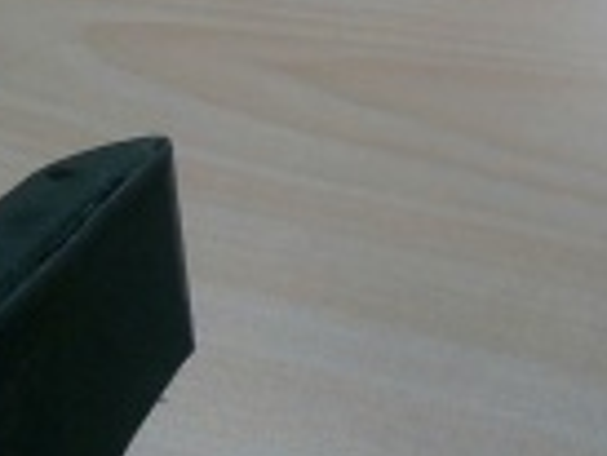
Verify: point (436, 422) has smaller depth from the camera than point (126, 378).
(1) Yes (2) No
2
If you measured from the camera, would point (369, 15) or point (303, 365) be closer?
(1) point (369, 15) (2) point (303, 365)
2
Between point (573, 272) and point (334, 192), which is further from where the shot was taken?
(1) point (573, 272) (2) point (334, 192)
2
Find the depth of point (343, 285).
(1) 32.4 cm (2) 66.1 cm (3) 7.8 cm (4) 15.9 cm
4
